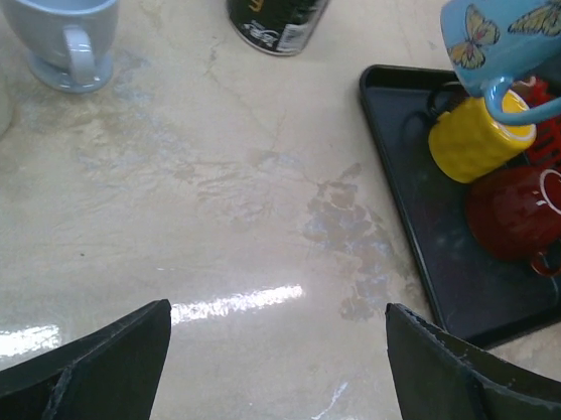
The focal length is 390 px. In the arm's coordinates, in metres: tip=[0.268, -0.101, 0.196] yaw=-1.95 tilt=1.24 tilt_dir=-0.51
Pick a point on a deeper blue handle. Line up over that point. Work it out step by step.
Deeper blue handle: pixel (497, 90)
Going straight down, the gripper lands at: (200, 356)
Error right in the image ≈ 0.182 m
Error up in the image ≈ 0.187 m
Image right, in the arm's axes = (cos(yaw), sin(yaw)) = (cos(-1.95), sin(-1.95)) = (-0.370, -0.929)
Image up, in the arm's axes = (-sin(yaw), cos(yaw)) = (0.929, -0.370)
Move = error right · image right + error up · image up = 0.182 · (-0.370, -0.929) + 0.187 · (0.929, -0.370) = (0.106, -0.238) m
Target = tip + move = (0.268, -0.101) + (0.106, -0.238) = (0.374, -0.339) m
Distance to move = √(0.106² + (-0.238)²) = 0.261 m
Already lined up (within 0.02 m)? 0.261 ≥ 0.02, so no
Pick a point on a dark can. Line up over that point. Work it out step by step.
Dark can: pixel (277, 27)
Going straight down, the gripper lands at: (200, 356)
Error right in the image ≈ 0.042 m
Error up in the image ≈ 0.320 m
Image right, in the arm's axes = (cos(yaw), sin(yaw)) = (cos(-1.95), sin(-1.95)) = (-0.370, -0.929)
Image up, in the arm's axes = (-sin(yaw), cos(yaw)) = (0.929, -0.370)
Move = error right · image right + error up · image up = 0.042 · (-0.370, -0.929) + 0.320 · (0.929, -0.370) = (0.282, -0.157) m
Target = tip + move = (0.268, -0.101) + (0.282, -0.157) = (0.550, -0.258) m
Distance to move = √(0.282² + (-0.157)²) = 0.323 m
Already lined up (within 0.02 m)? 0.323 ≥ 0.02, so no
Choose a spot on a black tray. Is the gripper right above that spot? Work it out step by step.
Black tray: pixel (489, 301)
Going straight down, the gripper lands at: (200, 356)
Error right in the image ≈ 0.320 m
Error up in the image ≈ 0.069 m
Image right, in the arm's axes = (cos(yaw), sin(yaw)) = (cos(-1.95), sin(-1.95)) = (-0.370, -0.929)
Image up, in the arm's axes = (-sin(yaw), cos(yaw)) = (0.929, -0.370)
Move = error right · image right + error up · image up = 0.320 · (-0.370, -0.929) + 0.069 · (0.929, -0.370) = (-0.054, -0.323) m
Target = tip + move = (0.268, -0.101) + (-0.054, -0.323) = (0.214, -0.424) m
Distance to move = √((-0.054)² + (-0.323)²) = 0.327 m
Lined up (within 0.02 m)? 0.327 ≥ 0.02, so no
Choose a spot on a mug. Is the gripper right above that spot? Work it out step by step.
Mug: pixel (519, 208)
Going straight down, the gripper lands at: (200, 356)
Error right in the image ≈ 0.321 m
Error up in the image ≈ 0.160 m
Image right, in the arm's axes = (cos(yaw), sin(yaw)) = (cos(-1.95), sin(-1.95)) = (-0.370, -0.929)
Image up, in the arm's axes = (-sin(yaw), cos(yaw)) = (0.929, -0.370)
Move = error right · image right + error up · image up = 0.321 · (-0.370, -0.929) + 0.160 · (0.929, -0.370) = (0.030, -0.357) m
Target = tip + move = (0.268, -0.101) + (0.030, -0.357) = (0.298, -0.458) m
Distance to move = √(0.030² + (-0.357)²) = 0.358 m
Lined up (within 0.02 m)? 0.358 ≥ 0.02, so no
